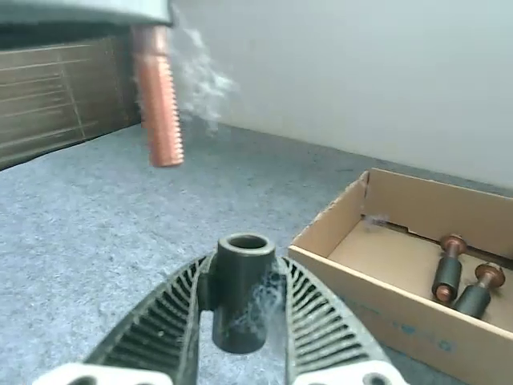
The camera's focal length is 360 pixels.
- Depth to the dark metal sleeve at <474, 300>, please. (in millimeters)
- 255mm.
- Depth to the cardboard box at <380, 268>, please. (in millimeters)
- 311mm.
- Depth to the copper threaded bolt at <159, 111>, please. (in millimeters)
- 105mm.
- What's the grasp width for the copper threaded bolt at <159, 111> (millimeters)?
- 10mm.
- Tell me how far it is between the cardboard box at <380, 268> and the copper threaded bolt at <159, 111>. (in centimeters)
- 26cm.
